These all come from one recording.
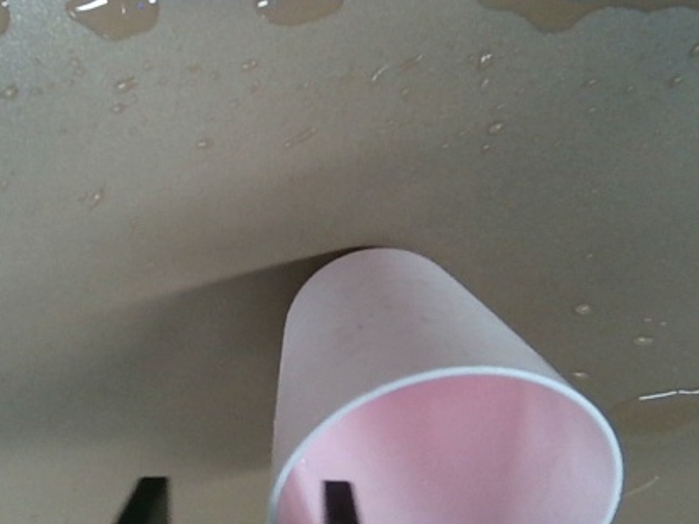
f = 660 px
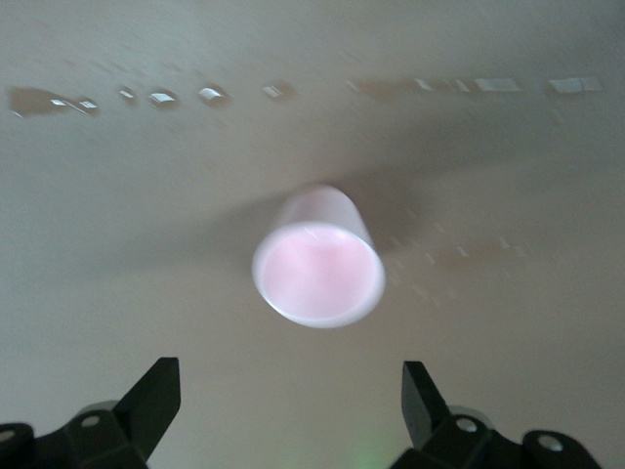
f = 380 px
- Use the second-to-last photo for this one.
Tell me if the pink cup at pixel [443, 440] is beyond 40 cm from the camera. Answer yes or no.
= no
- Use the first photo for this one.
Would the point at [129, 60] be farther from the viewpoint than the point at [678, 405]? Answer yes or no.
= no
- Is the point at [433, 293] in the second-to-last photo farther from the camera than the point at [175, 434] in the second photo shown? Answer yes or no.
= no
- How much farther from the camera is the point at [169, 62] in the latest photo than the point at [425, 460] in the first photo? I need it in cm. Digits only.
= 6.3
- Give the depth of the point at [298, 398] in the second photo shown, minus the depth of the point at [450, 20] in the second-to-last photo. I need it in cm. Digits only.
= 23.8
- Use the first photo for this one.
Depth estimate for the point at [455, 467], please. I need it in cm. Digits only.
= 17.9
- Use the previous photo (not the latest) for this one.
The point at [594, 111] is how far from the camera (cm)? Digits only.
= 19.8
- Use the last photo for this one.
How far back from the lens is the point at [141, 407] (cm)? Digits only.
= 12.0
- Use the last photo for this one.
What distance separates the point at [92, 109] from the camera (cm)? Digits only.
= 26.6
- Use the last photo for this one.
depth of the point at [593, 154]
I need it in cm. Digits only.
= 27.0
